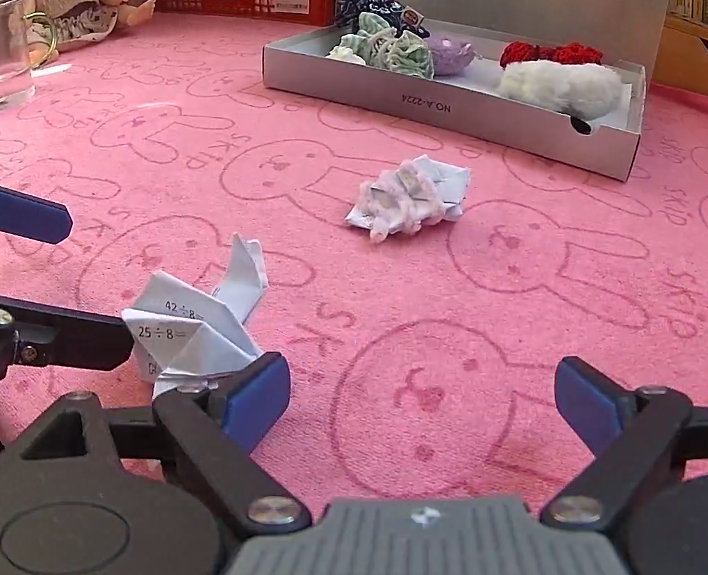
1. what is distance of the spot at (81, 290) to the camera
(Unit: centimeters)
21.0 centimeters
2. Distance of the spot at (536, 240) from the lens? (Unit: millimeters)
246 millimeters
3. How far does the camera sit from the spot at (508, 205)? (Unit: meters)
0.270 meters
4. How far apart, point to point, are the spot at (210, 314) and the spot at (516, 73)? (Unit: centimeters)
29.0 centimeters
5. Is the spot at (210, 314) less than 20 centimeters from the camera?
Yes
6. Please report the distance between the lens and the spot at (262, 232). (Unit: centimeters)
24.4 centimeters
